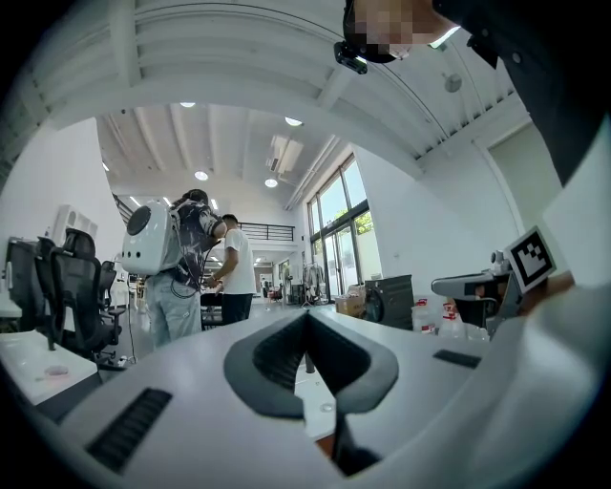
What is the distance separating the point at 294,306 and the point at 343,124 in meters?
4.915

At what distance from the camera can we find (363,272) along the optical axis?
3.483 meters

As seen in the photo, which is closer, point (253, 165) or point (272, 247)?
point (253, 165)

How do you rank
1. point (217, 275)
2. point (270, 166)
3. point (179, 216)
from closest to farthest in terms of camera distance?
point (179, 216), point (217, 275), point (270, 166)

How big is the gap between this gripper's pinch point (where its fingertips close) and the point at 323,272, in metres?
4.951

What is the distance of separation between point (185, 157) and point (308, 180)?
5.061m

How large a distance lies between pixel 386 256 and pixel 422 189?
4.460ft

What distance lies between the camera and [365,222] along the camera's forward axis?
11.580 feet

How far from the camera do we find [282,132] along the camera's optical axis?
3.919 metres

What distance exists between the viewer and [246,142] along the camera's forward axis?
414.2 cm

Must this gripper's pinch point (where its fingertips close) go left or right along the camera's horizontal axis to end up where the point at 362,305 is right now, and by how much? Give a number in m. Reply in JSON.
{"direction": "right", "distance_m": 1.134}

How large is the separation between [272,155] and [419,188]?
4226 mm

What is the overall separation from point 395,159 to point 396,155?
68 millimetres

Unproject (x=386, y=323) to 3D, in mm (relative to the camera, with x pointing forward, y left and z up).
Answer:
(1540, -1023, -1027)

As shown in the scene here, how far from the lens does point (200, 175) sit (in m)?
4.304

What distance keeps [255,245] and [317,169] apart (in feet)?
12.890

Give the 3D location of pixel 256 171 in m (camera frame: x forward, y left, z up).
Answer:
(5.477, 2.013, 2.930)

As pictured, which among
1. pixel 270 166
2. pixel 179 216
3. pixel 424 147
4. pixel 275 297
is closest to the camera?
pixel 179 216

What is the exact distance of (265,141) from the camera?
4226 millimetres

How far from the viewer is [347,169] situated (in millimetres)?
4156

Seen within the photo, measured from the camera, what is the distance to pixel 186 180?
4796 mm

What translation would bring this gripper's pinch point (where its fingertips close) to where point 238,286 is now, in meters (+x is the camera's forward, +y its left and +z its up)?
(1.060, 0.592, -0.333)

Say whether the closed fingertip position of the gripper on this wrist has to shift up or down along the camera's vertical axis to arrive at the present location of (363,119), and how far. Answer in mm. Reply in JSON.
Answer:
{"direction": "up", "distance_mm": 1417}

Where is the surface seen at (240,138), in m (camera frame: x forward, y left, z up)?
(4.118, 2.241, 3.604)

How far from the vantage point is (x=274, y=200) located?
671.8cm

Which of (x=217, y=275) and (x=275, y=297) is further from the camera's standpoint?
(x=275, y=297)
